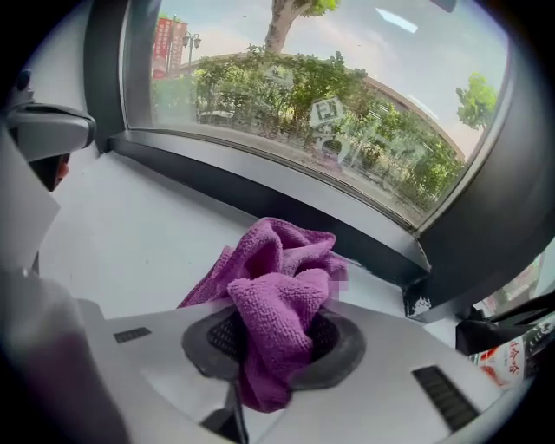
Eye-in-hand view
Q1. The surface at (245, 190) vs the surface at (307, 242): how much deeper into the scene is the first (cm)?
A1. 2.6 centimetres

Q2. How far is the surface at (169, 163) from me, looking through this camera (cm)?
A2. 15.9 centimetres

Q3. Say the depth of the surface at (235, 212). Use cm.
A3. 16.1 centimetres

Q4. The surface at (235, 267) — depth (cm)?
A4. 8.8 centimetres

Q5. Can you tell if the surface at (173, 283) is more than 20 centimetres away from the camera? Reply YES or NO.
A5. NO

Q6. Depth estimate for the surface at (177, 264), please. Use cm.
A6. 10.8 centimetres

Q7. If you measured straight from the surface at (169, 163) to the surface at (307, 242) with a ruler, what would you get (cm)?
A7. 22.8 centimetres

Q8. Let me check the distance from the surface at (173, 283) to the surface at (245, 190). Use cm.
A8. 11.8 centimetres

